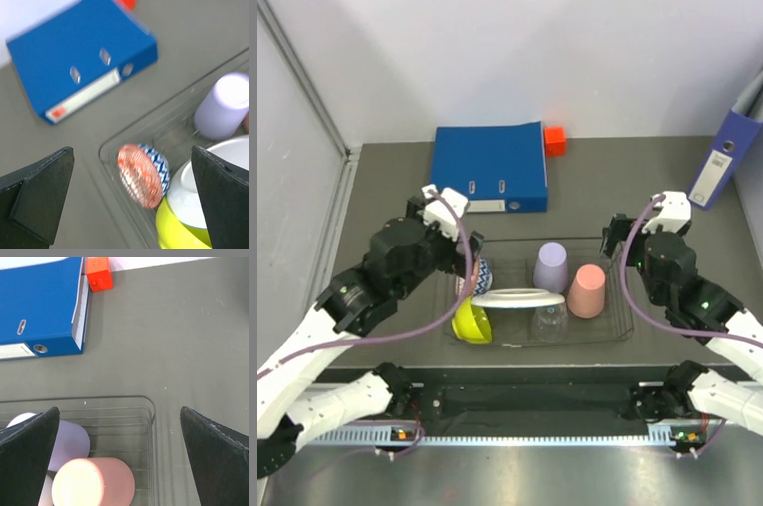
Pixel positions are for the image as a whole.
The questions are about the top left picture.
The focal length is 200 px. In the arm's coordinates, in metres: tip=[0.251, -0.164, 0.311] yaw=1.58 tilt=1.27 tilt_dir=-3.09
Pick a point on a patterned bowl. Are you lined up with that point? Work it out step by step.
Patterned bowl: at (141, 174)
Where the gripper would land if it went straight down: (151, 182)
Gap right in the picture ≈ -0.017 m
Gap up in the picture ≈ 0.016 m
Picture right, in the arm's axes = (cos(yaw), sin(yaw)) = (cos(1.58), sin(1.58)) = (-0.009, 1.000)
Picture up, in the arm's axes = (-sin(yaw), cos(yaw)) = (-1.000, -0.009)
Move = gap right × picture right + gap up × picture up = -0.017 × (-0.009, 1.000) + 0.016 × (-1.000, -0.009) = (-0.016, -0.017) m
New position = tip + move = (0.251, -0.164) + (-0.016, -0.017) = (0.235, -0.181) m
Distance to move = √((-0.016)² + (-0.017)²) = 0.023 m
Lined up (within 0.02 m)? 0.023 ≥ 0.02, so no
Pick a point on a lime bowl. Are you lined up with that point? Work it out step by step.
Lime bowl: at (184, 229)
Where the gripper would land if it went straight down: (151, 182)
Gap right in the picture ≈ 0.043 m
Gap up in the picture ≈ -0.064 m
Picture right, in the arm's axes = (cos(yaw), sin(yaw)) = (cos(1.58), sin(1.58)) = (-0.009, 1.000)
Picture up, in the arm's axes = (-sin(yaw), cos(yaw)) = (-1.000, -0.009)
Move = gap right × picture right + gap up × picture up = 0.043 × (-0.009, 1.000) + (-0.064) × (-1.000, -0.009) = (0.064, 0.044) m
New position = tip + move = (0.251, -0.164) + (0.064, 0.044) = (0.315, -0.120) m
Distance to move = √(0.064² + 0.044²) = 0.078 m
Lined up (within 0.02 m)? 0.078 ≥ 0.02, so no
